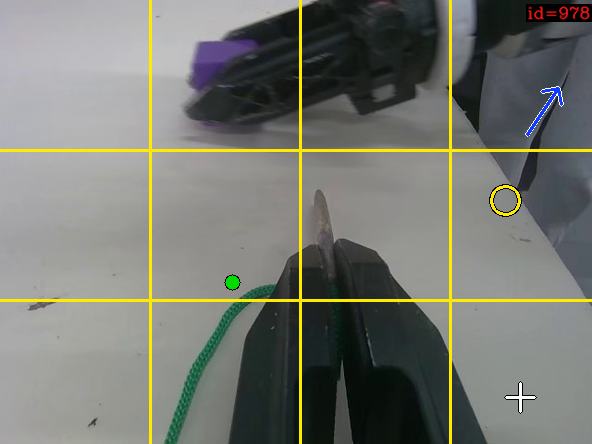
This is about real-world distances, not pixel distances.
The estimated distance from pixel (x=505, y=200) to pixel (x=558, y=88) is 73.3 cm.
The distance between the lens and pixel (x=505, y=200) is 15.4 cm.
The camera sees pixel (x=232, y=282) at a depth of 11.3 cm.
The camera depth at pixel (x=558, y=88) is 69.9 cm.
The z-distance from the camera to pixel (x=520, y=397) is 9.4 cm.
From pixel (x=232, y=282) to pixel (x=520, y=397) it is 8.5 cm.
